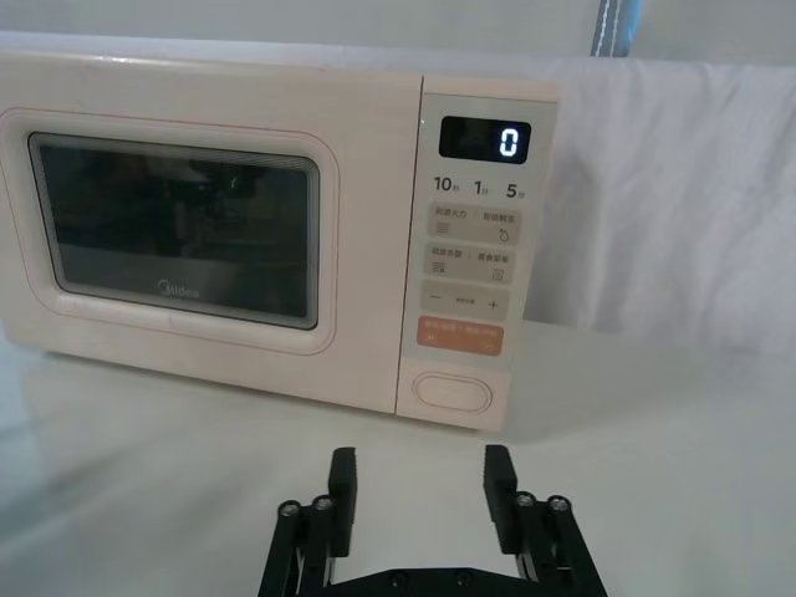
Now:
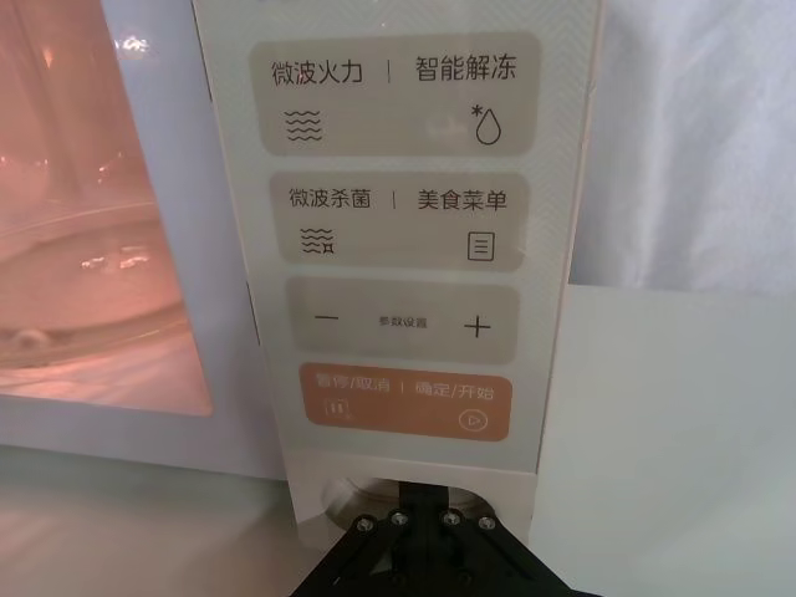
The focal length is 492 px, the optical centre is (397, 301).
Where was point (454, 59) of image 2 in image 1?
[495, 214]
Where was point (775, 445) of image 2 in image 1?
[636, 406]
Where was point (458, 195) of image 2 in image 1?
[492, 256]
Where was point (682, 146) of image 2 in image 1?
[616, 242]
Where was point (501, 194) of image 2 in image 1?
[506, 257]
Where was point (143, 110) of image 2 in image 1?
[385, 215]
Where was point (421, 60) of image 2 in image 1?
[485, 213]
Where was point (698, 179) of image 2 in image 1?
[626, 265]
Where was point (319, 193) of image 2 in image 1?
[443, 250]
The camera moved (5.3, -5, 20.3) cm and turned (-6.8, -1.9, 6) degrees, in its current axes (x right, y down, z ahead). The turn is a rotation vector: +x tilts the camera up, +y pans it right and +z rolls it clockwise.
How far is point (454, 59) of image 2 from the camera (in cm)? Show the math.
Match in image 1: (495, 214)
Lens distortion: small
Without the rotation = (495, 214) rotated by (6.8, 1.9, -6) degrees = (502, 140)
Parallax in y = 140 - 59 = 81 px
Pixels from centre = 140 - 301 = -161 px
Depth = (focal length · move down - pixels from centre · move ahead) / parallax = (492 · (-5) - (-161) · 20.3) / 81 = (-2460 - (-3268.3)) / 81 = 808.3 / 81 = 10.0 cm
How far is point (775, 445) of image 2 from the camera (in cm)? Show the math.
Match in image 1: (636, 406)
Lens distortion: small
Without the rotation = (636, 406) rotated by (6.8, 1.9, -6) degrees = (659, 321)
Parallax in y = 321 - 445 = -124 px
Pixels from centre = 321 - 301 = 20 px
Depth = (focal length · move down - pixels from centre · move ahead) / parallax = (492 · (-5) - 20 · 20.3) / (-124) = (-2460 - 406) / (-124) = -2866 / (-124) = 23.1 cm
